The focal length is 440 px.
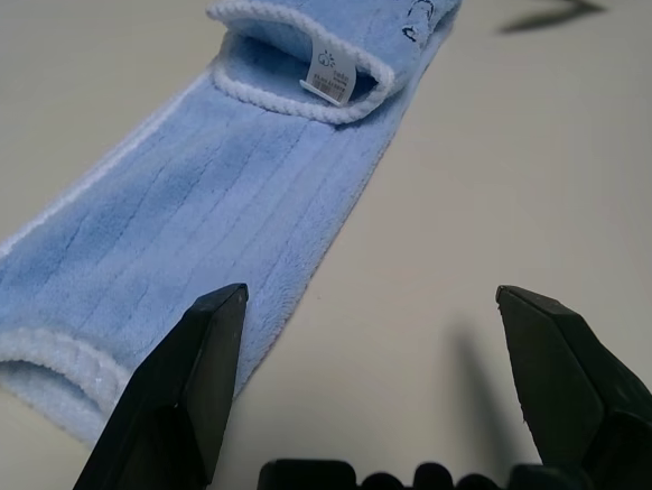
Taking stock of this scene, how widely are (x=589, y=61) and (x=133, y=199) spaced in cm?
22.8

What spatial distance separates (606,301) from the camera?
5.73 inches

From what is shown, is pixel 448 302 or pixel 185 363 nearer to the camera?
pixel 185 363

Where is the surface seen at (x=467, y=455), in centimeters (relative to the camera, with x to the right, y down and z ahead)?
(3.7, 5.5, 11.3)

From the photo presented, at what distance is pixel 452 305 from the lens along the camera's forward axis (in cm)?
14.1

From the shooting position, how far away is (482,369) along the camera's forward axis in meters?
0.127

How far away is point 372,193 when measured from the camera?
172 mm

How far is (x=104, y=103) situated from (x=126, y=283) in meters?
0.093

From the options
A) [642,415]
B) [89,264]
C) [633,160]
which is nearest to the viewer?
[642,415]

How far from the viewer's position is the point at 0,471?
0.342 feet

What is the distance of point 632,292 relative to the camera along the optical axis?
14.8cm

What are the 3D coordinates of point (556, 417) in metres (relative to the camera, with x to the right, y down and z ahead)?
(0.044, 0.033, 0.083)

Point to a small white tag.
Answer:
(331, 72)

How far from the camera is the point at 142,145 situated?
0.502 ft

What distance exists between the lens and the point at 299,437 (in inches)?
4.67

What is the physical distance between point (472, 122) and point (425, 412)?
0.431 feet

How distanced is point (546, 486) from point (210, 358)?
64 mm
